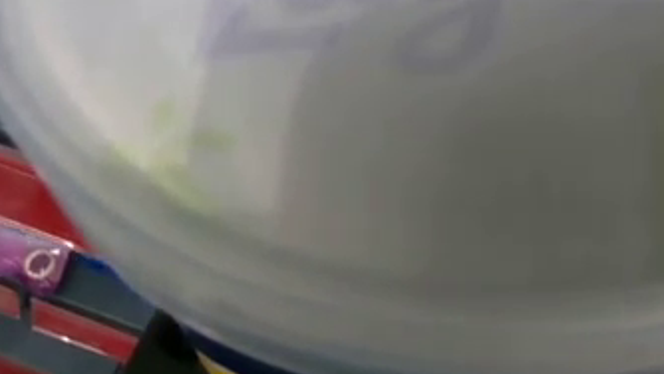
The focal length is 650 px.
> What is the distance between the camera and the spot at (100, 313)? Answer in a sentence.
The distance between the lens and the spot at (100, 313) is 67.9 cm.
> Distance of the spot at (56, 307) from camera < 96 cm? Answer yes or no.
Yes
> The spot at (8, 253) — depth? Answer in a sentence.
From where the picture was taken, the spot at (8, 253) is about 69.0 cm away.
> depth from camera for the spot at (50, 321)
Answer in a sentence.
Measured from the camera, the spot at (50, 321) is 69.5 cm away.
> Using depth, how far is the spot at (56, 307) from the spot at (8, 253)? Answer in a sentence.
Between the spot at (56, 307) and the spot at (8, 253), the distance is 7.6 cm.
